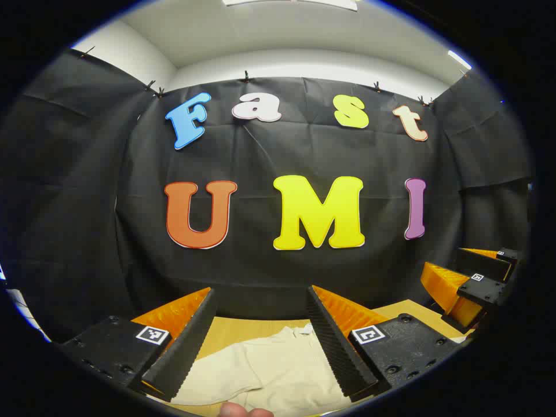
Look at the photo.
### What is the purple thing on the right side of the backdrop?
A letter I

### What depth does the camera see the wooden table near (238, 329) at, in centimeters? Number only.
51.7

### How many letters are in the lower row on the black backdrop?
Three letters

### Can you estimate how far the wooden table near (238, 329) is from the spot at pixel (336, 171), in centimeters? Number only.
78.2

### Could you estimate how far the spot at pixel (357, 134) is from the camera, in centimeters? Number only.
73.2

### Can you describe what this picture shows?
A fisheye view shows gripper jaws over a wooden table with a cream cloth on it, in front of a black backdrop with colourful letters.

